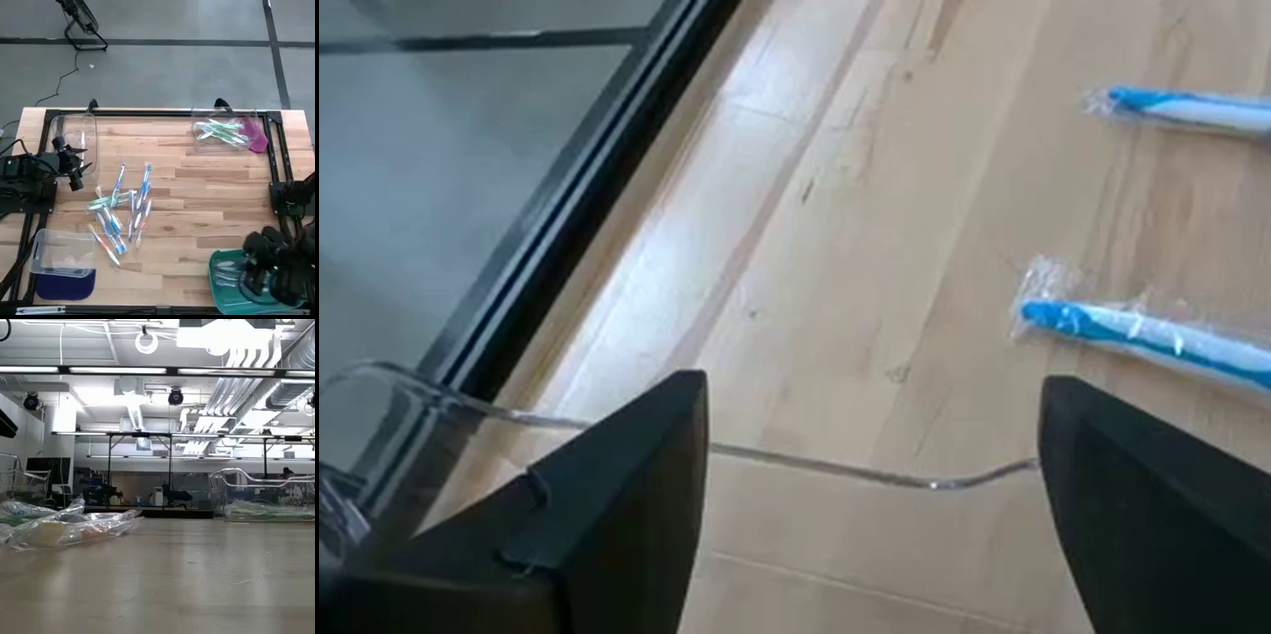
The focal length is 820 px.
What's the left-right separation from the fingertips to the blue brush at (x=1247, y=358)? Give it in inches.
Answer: 4.5 to the right
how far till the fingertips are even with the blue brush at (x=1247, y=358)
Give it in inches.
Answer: 4.3
